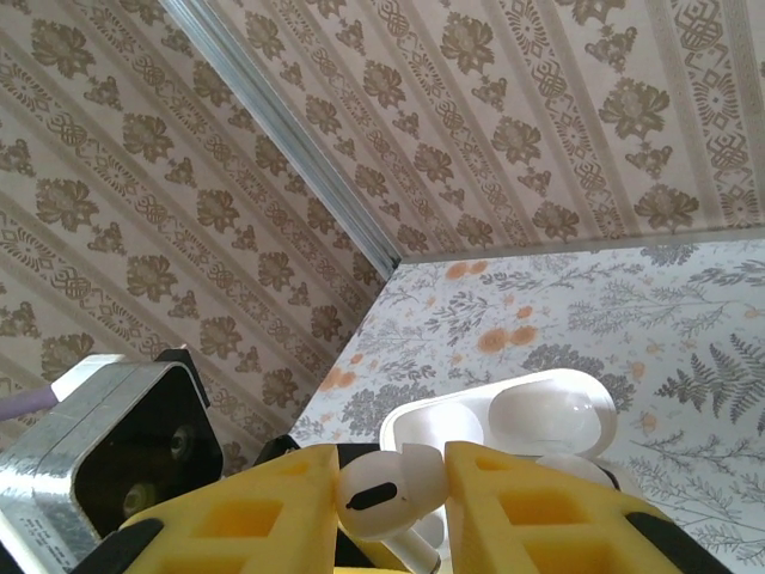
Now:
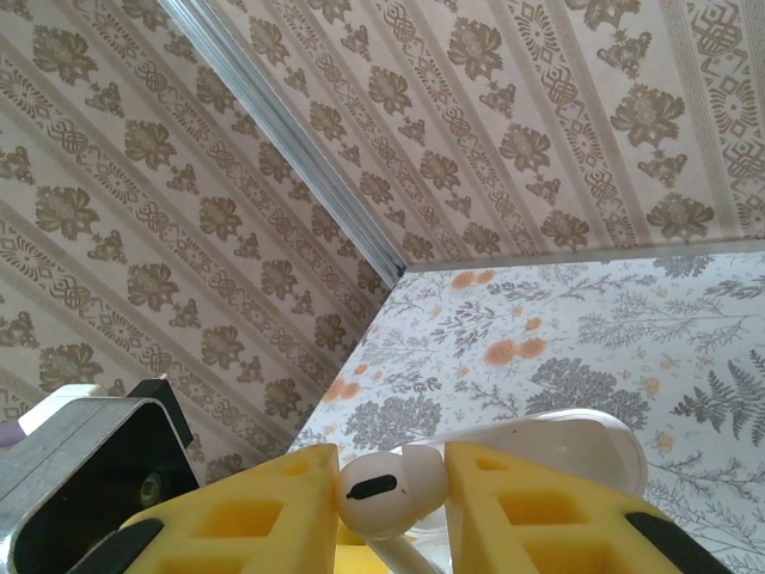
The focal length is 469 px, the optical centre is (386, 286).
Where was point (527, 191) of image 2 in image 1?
[519, 183]
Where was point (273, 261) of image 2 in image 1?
[269, 253]
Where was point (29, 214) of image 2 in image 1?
[29, 206]
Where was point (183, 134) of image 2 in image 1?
[180, 127]
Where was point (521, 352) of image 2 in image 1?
[513, 339]
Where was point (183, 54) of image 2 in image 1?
[180, 48]
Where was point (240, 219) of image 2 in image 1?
[237, 211]
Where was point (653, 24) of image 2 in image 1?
[638, 19]
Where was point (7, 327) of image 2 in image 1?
[10, 317]
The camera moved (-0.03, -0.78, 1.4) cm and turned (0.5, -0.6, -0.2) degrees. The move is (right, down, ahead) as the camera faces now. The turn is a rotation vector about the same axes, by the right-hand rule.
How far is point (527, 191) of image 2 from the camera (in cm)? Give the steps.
In image 1: (519, 183)
Lens distortion: small
Corrected for the turn = (519, 183) rotated by (-0.5, 0.6, 0.2) degrees = (524, 187)
Parallax in y = 187 - 191 = -4 px, too small to triangulate
Depth by eye ≈ 63.1 cm
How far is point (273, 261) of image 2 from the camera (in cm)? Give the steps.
In image 1: (269, 253)
Lens distortion: small
Corrected for the turn = (269, 253) rotated by (-0.5, 0.6, 0.2) degrees = (274, 257)
Parallax in y = 257 - 261 = -4 px, too small to triangulate
Depth by eye ≈ 76.7 cm
